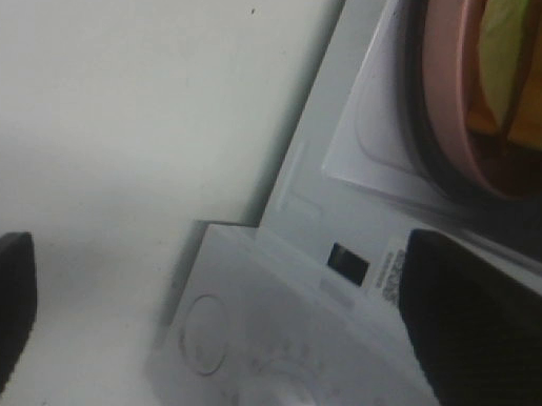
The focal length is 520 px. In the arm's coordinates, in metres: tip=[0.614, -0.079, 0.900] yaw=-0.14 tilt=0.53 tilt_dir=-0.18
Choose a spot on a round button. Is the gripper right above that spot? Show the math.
Round button: at (204, 338)
Where the gripper would land: (48, 94)
Error right in the picture ≈ 0.049 m
Error up in the picture ≈ -0.118 m
Picture right, in the arm's axes = (cos(yaw), sin(yaw)) = (cos(-0.14), sin(-0.14)) = (0.990, -0.140)
Picture up, in the arm's axes = (-sin(yaw), cos(yaw)) = (0.140, 0.990)
Move = error right * picture right + error up * picture up = 0.049 * (0.990, -0.140) + (-0.118) * (0.140, 0.990) = (0.032, -0.124) m
New position = tip + move = (0.614, -0.079) + (0.032, -0.124) = (0.646, -0.203) m
Length of the move = sqrt(0.032^2 + (-0.124)^2) = 0.128 m
Lined up (within 0.02 m)? 0.128 >= 0.02, so no
